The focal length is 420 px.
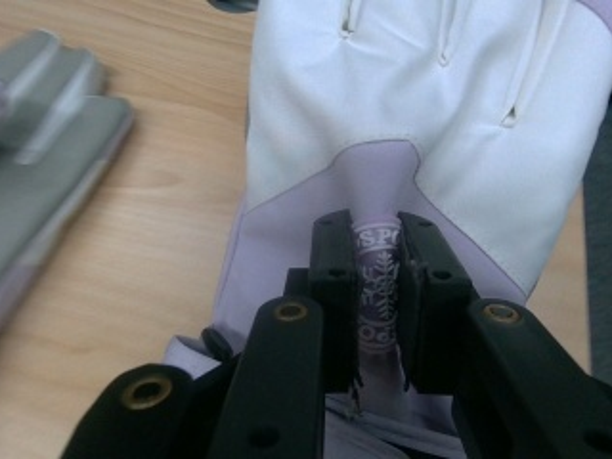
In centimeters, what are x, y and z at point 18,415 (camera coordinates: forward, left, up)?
(17.8, 11.9, -7.7)

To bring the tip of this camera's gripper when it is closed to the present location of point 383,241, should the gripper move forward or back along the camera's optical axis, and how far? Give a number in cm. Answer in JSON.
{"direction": "back", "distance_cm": 1.9}

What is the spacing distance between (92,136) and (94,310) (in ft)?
0.289

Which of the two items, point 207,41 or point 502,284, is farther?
point 207,41

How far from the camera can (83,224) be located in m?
0.217

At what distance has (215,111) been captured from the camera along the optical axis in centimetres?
25.4

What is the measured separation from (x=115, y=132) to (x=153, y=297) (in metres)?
0.091

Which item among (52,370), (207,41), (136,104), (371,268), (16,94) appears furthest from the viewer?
(207,41)

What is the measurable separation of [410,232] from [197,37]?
9.88 inches

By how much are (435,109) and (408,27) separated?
0.035 meters

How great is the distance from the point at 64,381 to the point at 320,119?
0.529 ft

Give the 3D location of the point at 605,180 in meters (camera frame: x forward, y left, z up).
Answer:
(0.979, -0.740, 0.121)

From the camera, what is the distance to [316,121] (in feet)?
0.368

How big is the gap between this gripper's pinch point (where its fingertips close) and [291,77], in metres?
0.054

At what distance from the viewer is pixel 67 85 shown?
0.761ft

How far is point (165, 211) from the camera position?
222mm

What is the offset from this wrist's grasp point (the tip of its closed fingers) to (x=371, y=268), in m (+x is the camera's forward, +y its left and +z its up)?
(-0.019, 0.001, -0.002)

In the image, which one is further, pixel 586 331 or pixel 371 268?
pixel 586 331

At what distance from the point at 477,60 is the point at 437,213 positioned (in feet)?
0.199

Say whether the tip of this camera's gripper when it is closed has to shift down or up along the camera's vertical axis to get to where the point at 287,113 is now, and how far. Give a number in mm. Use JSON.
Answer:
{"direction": "up", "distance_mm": 40}

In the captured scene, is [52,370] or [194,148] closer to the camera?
[52,370]

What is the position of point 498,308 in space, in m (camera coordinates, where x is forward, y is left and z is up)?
(0.071, -0.034, -0.014)

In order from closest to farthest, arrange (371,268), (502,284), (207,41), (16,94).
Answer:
1. (371,268)
2. (502,284)
3. (16,94)
4. (207,41)

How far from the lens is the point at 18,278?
18.8 cm

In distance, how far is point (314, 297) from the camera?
0.253 ft

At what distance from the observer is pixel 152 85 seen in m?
0.262

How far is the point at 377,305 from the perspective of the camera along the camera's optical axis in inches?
3.64
